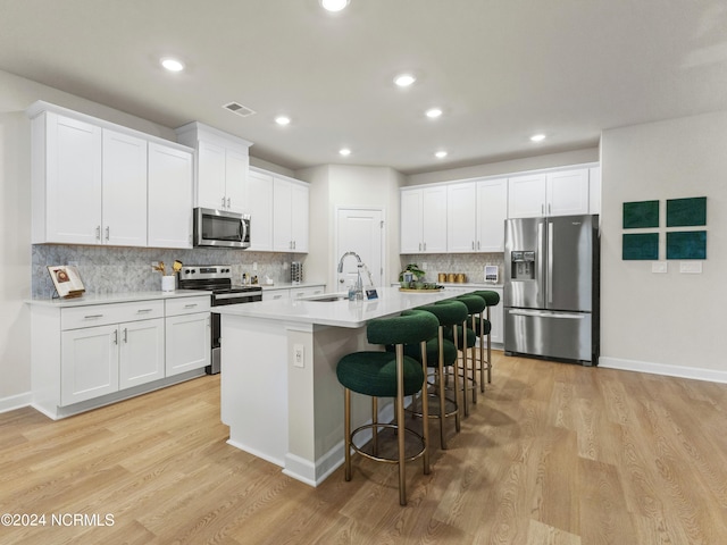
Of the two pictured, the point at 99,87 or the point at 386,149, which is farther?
the point at 386,149

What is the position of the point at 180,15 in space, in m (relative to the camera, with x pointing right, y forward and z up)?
(-1.14, 2.24, 1.59)

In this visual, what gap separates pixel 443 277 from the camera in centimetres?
579

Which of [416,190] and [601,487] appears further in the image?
[416,190]

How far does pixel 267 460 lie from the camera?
2180mm

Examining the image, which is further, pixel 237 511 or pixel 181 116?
pixel 181 116

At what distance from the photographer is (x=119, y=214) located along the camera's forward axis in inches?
132

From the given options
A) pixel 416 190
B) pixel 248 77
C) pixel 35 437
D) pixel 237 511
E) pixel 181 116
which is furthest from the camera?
pixel 416 190

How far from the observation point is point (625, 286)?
411 centimetres

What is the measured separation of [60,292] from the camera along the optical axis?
294cm

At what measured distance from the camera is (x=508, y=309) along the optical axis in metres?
4.69

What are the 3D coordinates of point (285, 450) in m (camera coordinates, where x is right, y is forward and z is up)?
(-0.46, 2.12, -1.04)

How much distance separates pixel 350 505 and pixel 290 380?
26.9 inches

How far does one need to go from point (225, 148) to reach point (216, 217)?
0.86 metres

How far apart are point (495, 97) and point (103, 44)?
3.16 metres

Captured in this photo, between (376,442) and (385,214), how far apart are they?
401 centimetres

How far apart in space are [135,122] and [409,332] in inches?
150

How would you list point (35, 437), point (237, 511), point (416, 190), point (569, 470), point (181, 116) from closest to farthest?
1. point (237, 511)
2. point (569, 470)
3. point (35, 437)
4. point (181, 116)
5. point (416, 190)

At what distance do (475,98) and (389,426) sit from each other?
117 inches

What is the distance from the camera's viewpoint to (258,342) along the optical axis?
221 cm

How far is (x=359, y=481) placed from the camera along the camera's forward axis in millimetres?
1956

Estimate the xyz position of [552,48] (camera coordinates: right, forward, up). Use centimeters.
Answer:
(135, 259, 161)

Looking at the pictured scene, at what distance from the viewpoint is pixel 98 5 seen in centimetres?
216
